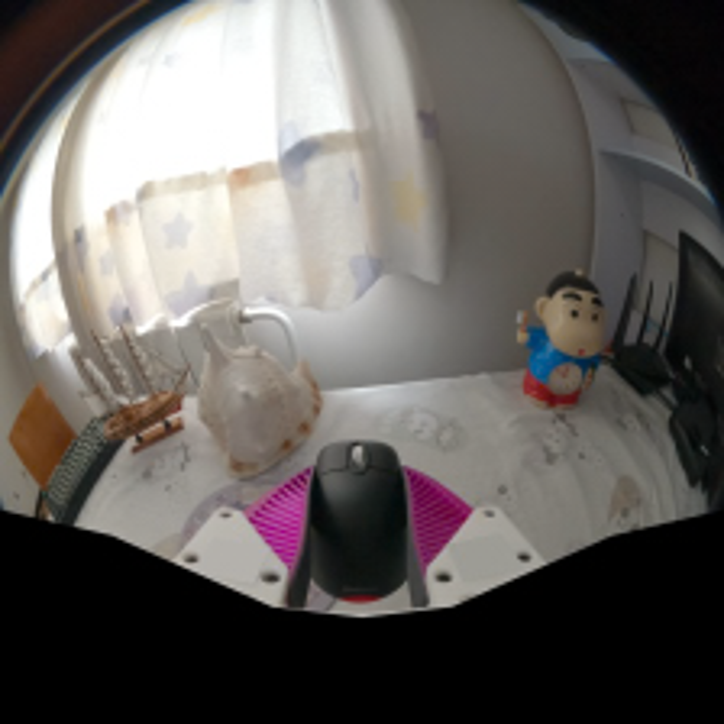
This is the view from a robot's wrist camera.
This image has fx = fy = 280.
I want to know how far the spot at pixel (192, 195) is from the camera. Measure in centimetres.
47.3 cm
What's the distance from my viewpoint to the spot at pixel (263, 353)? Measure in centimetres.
39.6 cm
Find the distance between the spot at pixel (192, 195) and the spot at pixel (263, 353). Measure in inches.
17.7 in
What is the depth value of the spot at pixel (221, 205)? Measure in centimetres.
51.2 cm
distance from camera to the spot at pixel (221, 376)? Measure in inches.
13.4 in
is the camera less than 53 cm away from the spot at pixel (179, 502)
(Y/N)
Y
